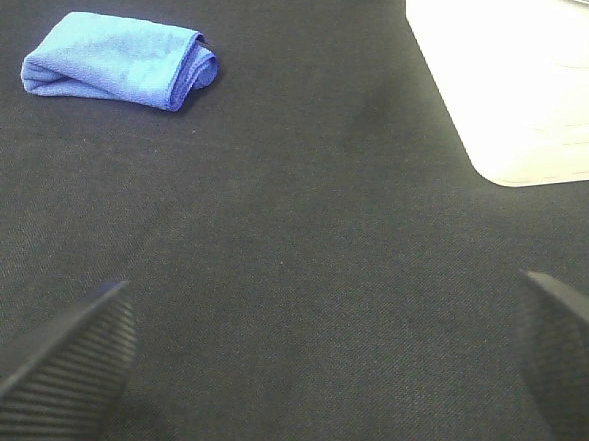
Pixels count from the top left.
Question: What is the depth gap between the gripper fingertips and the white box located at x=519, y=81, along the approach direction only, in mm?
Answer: Roughly 234 mm.

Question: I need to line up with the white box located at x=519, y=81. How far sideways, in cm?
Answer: Something like 13.8 cm to the right.

